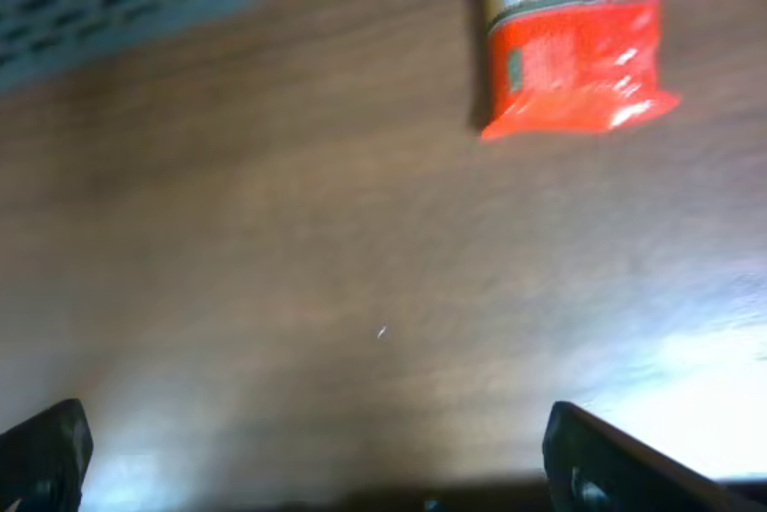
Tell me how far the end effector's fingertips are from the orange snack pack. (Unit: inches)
10.0 inches
